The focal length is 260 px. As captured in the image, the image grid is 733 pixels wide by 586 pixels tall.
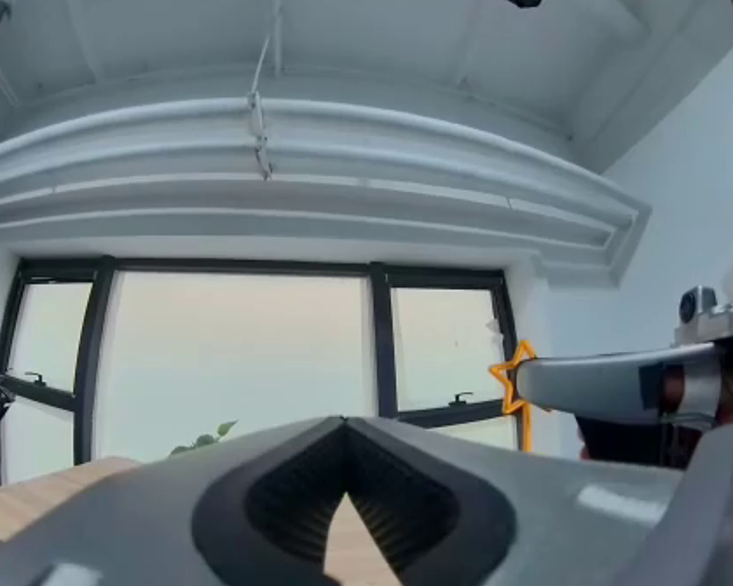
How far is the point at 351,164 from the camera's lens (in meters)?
1.016

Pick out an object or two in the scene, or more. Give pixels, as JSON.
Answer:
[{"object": "star", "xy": [508, 382]}]

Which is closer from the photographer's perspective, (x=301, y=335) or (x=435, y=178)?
(x=435, y=178)

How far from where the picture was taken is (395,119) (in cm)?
84.5

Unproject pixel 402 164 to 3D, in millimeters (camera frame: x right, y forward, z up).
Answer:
(157, 1041, 539)

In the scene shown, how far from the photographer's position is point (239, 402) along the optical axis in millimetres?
1170

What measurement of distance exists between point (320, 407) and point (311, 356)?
26.2cm

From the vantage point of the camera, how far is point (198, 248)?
1.174 metres

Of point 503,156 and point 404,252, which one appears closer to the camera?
point 503,156

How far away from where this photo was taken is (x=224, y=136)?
86.3 centimetres

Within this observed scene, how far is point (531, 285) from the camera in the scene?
1.438 metres

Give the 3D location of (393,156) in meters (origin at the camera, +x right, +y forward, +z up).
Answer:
(0.120, 1.020, 0.569)

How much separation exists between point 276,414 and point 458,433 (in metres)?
0.974

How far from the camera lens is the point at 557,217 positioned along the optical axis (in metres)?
1.471

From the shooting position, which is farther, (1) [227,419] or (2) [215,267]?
(2) [215,267]

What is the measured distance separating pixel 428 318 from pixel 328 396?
2.307 ft

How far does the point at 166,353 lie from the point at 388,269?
1298mm

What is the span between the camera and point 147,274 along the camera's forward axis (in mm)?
1233
